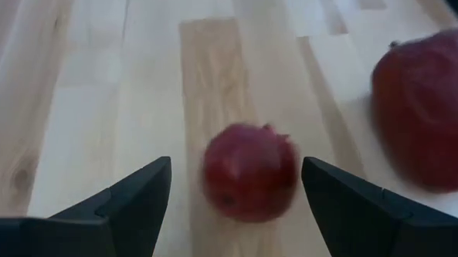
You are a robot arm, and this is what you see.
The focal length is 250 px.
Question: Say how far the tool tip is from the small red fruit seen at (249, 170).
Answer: 1.0 centimetres

